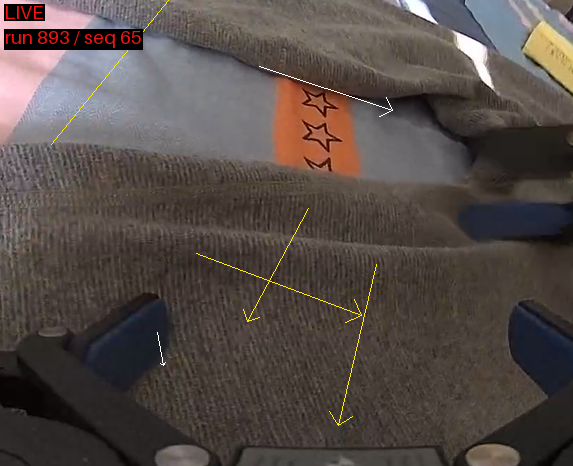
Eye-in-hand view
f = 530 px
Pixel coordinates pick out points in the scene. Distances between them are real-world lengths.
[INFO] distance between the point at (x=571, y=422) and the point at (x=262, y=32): 10.5 inches
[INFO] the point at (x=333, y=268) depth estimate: 7.8 inches
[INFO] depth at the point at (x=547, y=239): 9.9 inches
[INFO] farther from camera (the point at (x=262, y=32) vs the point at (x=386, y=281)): The point at (x=262, y=32)
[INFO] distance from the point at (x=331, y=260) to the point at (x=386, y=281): 1.0 inches
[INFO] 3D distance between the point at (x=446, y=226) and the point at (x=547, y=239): 2.4 inches
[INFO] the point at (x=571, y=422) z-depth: 2.7 inches
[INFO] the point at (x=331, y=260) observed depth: 7.8 inches
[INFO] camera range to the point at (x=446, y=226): 9.6 inches
